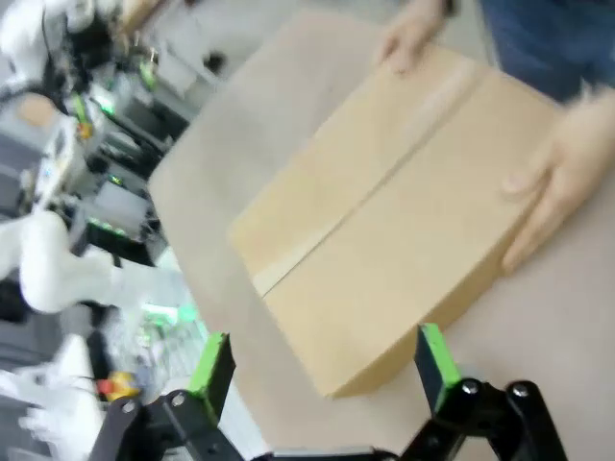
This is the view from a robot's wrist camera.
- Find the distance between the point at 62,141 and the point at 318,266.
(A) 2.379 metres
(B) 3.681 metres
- (A)
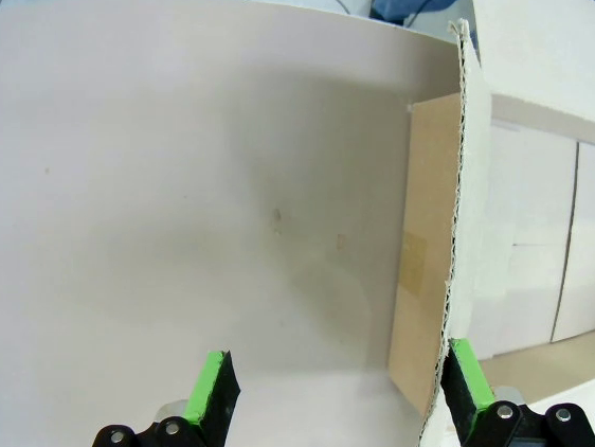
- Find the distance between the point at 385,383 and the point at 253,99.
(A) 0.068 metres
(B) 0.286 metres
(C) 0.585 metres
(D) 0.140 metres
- (B)
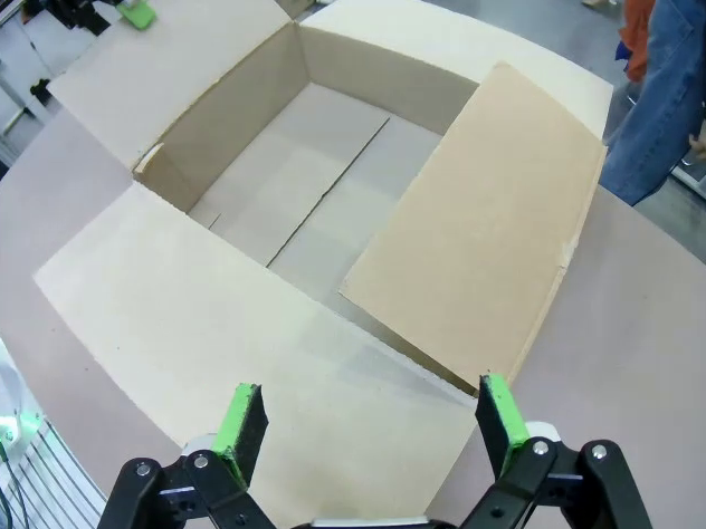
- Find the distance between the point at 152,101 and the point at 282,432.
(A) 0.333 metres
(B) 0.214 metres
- (A)
